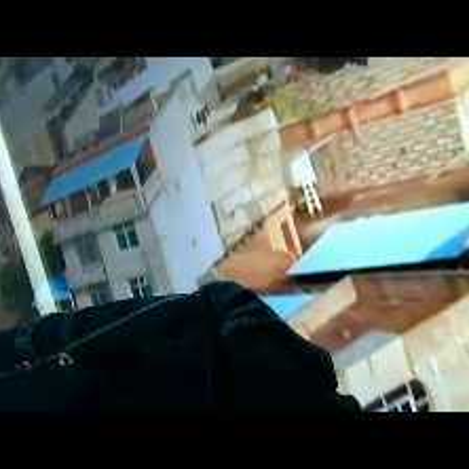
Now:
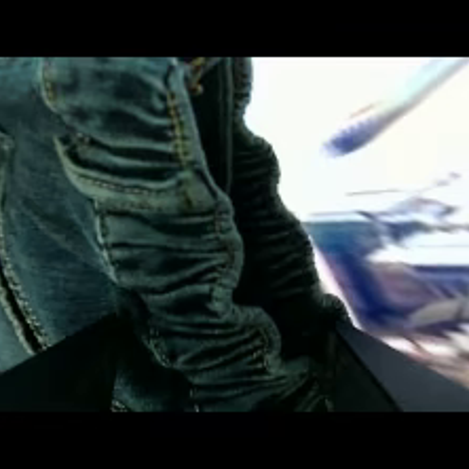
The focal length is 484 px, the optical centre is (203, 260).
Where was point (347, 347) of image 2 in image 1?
on the gripper
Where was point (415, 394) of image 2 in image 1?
on the gripper
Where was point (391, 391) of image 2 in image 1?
on the gripper
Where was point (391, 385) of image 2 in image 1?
on the gripper
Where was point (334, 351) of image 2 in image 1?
on the gripper
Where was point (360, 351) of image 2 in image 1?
on the gripper
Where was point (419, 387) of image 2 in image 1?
on the gripper
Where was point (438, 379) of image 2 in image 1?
on the gripper
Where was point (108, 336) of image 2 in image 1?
on the gripper
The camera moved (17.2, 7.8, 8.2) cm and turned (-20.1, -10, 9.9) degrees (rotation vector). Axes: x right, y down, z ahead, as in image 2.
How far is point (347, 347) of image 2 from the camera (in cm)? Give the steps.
Same point in image 1: it moves with the camera, so can't triangulate
Depth by eye ~ 13.8 cm
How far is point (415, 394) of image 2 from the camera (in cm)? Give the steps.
Same point in image 1: it moves with the camera, so can't triangulate
Depth by eye ~ 10.7 cm
